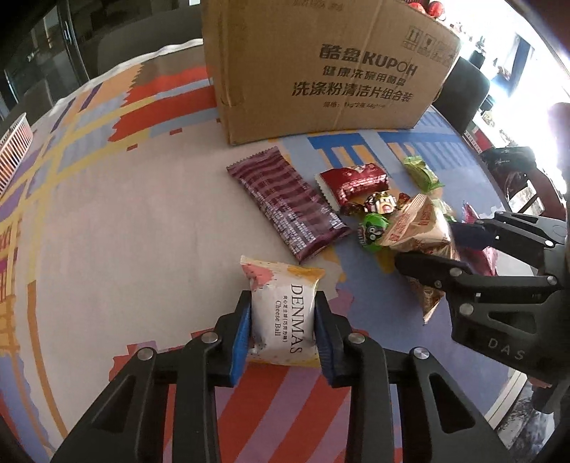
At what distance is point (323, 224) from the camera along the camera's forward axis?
144 mm

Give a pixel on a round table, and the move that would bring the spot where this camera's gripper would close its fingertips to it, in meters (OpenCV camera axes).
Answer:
(117, 220), offset (-0.134, -0.052, 0.011)

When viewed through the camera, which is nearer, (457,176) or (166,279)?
(166,279)

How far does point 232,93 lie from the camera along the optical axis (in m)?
0.123

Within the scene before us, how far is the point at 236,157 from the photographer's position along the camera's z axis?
17.2 centimetres

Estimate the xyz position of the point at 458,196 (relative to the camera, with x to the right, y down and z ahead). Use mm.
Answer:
(201, -52, 186)

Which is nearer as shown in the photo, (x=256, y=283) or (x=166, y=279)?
(x=256, y=283)

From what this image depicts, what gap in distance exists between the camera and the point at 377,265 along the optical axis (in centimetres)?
14.6

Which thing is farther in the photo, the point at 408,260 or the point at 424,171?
the point at 424,171

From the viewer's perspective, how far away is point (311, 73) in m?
0.123

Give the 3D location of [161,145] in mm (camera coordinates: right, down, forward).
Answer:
(-117, -94, 174)

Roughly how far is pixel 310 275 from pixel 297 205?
0.177ft

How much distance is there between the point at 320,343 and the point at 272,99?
161 millimetres

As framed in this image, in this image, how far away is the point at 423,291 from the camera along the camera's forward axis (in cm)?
12.5

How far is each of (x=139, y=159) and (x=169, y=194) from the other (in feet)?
0.211

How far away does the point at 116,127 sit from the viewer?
0.187 metres

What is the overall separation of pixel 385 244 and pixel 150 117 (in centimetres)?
27.2

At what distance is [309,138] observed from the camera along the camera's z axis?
18.9 cm
